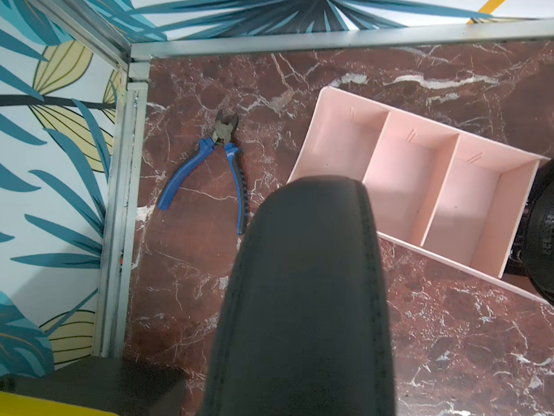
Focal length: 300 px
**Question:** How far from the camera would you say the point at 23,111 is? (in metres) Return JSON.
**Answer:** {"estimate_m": 0.357}

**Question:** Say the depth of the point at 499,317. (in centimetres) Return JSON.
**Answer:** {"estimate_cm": 32.5}

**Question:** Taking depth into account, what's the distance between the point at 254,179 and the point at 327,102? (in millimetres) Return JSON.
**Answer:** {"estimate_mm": 128}

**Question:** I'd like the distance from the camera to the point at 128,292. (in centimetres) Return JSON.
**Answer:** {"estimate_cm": 41.2}

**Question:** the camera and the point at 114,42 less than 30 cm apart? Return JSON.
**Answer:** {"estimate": false}

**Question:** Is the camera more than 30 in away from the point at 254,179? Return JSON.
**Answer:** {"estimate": false}

